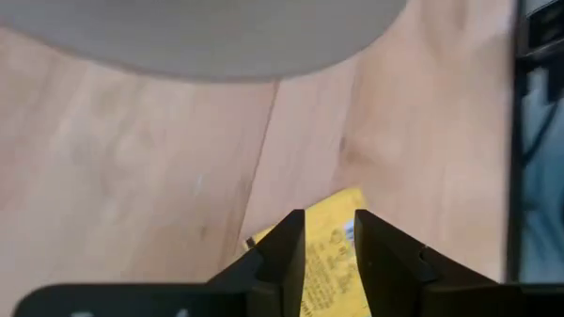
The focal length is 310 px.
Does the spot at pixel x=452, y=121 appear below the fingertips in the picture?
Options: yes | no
no
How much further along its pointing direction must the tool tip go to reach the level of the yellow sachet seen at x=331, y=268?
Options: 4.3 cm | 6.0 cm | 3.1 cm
4.3 cm
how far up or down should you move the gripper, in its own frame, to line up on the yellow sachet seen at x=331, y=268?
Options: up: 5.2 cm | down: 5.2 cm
down: 5.2 cm
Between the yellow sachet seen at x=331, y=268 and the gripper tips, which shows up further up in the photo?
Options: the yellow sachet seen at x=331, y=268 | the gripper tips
the gripper tips
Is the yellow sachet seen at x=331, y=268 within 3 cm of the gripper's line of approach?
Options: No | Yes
No
